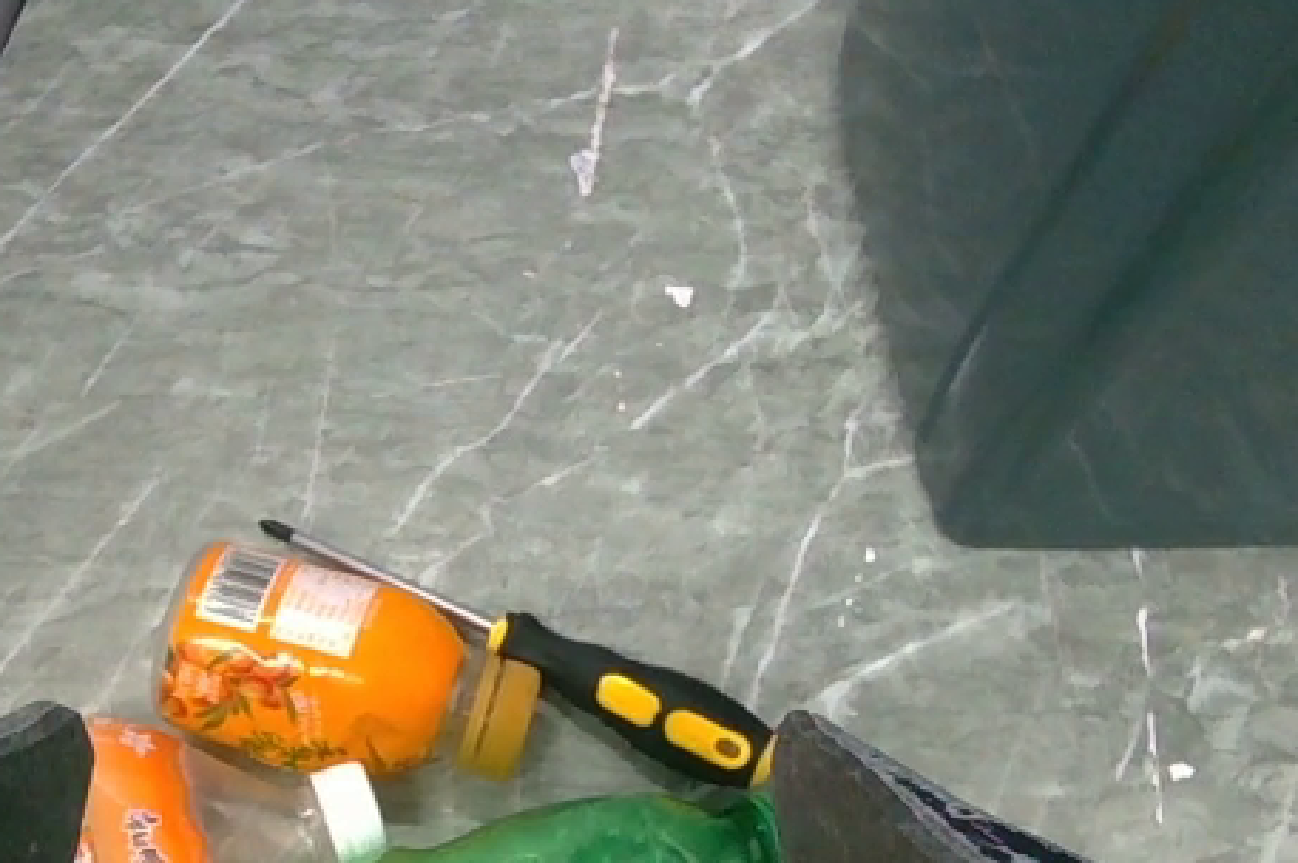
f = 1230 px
**teleop here, will the orange bottle @ 325,674 fit between the pads at 10 cm open? Yes or no?**
yes

**What distance is the yellow-and-black screwdriver from the camera at? Reply in plain English.**
Maybe 40.0 cm.

**How long does the orange bottle @ 325,674 measure from end to end? Reply in plain English.**
Estimated 11.6 cm.

**How far is the orange bottle @ 325,674 from me, looking through this camera? Reply in plain English.**
It's roughly 37.7 cm from the lens.

